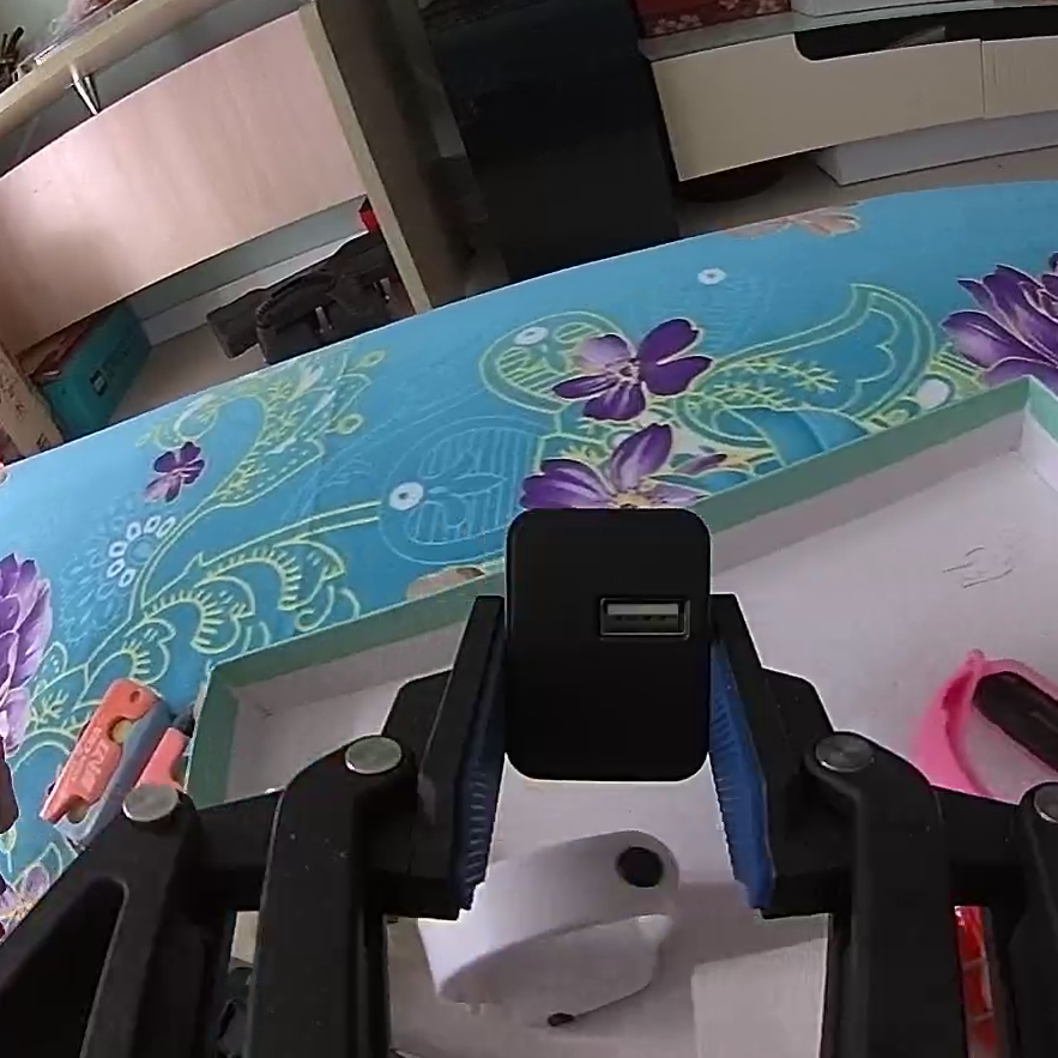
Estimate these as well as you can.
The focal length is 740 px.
Side to side, the width of the black charger is about 3.0 cm.
Between the shallow white box at (996, 526) and the black charger, the object deeper in the scene is the shallow white box.
